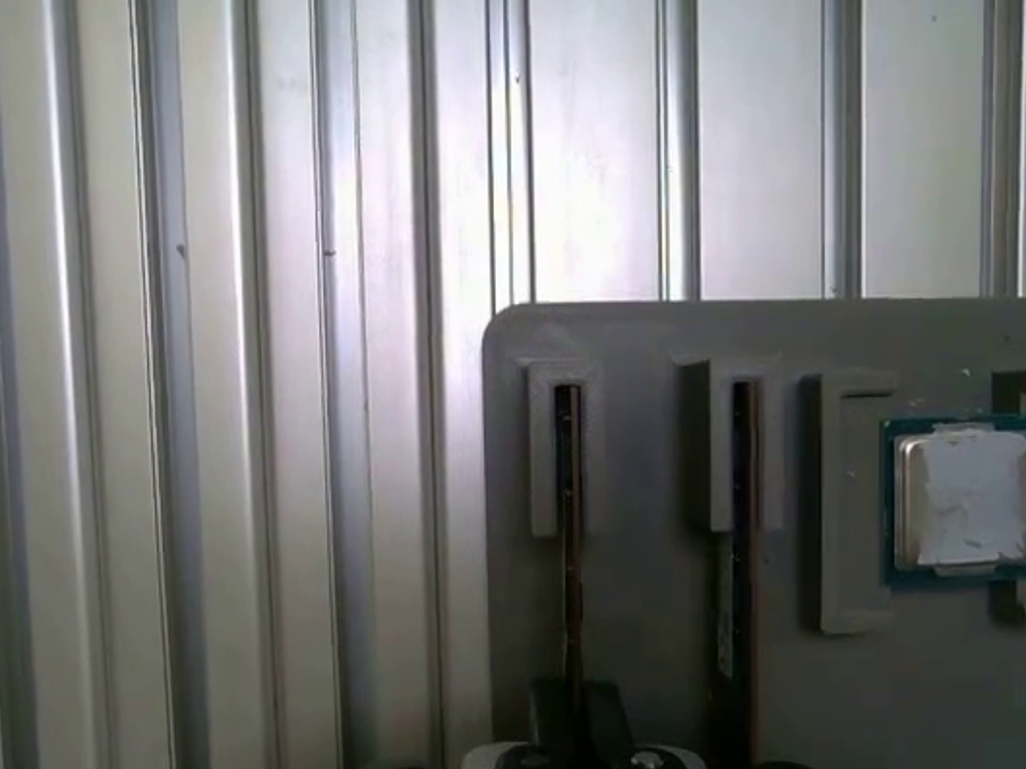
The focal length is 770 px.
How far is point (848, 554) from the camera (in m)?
0.167
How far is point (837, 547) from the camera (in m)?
0.166
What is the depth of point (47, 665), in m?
0.178
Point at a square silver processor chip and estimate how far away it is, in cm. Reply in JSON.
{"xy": [965, 489], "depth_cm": 16.4}
